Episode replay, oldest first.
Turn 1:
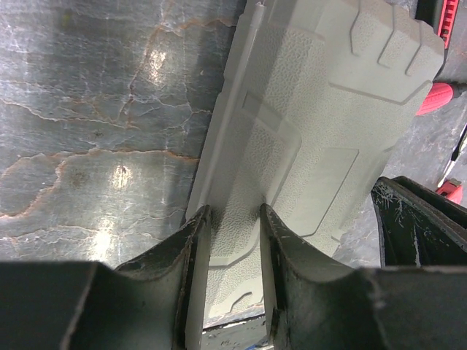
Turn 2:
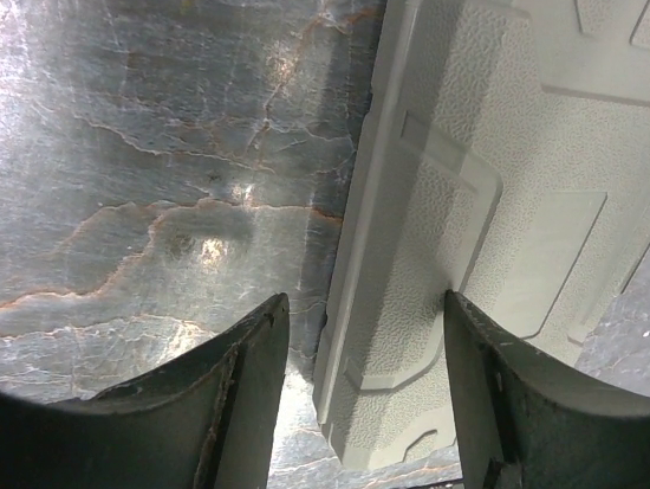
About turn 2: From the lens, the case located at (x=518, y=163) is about thirteen centimetres away.
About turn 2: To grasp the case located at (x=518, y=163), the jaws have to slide right.
